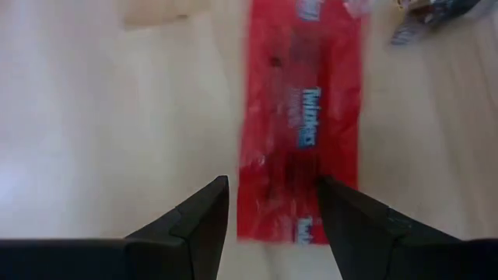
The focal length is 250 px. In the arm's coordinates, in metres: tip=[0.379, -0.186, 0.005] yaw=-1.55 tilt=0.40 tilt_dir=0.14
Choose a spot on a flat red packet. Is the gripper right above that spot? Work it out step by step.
Flat red packet: at (302, 128)
Going straight down, the gripper lands at: (274, 186)
Offset right in the picture ≈ 0.012 m
Offset up in the picture ≈ 0.025 m
Picture right, in the arm's axes = (cos(yaw), sin(yaw)) = (cos(-1.55), sin(-1.55)) = (0.021, -1.000)
Picture up, in the arm's axes = (-sin(yaw), cos(yaw)) = (1.000, 0.021)
Move = offset right · picture right + offset up · picture up = 0.012 · (0.021, -1.000) + 0.025 · (1.000, 0.021) = (0.025, -0.011) m
Target = tip + move = (0.379, -0.186) + (0.025, -0.011) = (0.404, -0.197) m
Length of the move = √(0.025² + (-0.011)²) = 0.027 m
Lined up (within 0.02 m)? 0.027 ≥ 0.02, so no
